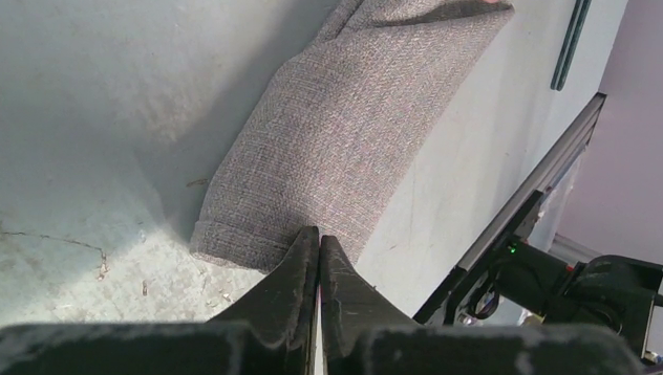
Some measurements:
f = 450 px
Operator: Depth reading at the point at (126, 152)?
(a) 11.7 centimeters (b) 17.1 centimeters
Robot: (a)
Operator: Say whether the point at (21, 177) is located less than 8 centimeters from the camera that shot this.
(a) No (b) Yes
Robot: (a)
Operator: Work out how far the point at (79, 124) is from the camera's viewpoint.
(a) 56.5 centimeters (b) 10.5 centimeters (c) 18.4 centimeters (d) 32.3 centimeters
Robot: (b)
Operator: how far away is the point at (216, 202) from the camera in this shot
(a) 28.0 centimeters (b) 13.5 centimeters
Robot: (b)
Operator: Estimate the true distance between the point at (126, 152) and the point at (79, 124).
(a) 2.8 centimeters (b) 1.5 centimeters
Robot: (b)
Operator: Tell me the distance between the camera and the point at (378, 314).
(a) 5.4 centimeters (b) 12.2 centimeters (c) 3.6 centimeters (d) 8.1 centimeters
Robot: (d)
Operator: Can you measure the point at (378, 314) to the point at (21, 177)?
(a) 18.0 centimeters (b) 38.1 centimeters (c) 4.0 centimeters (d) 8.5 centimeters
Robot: (d)
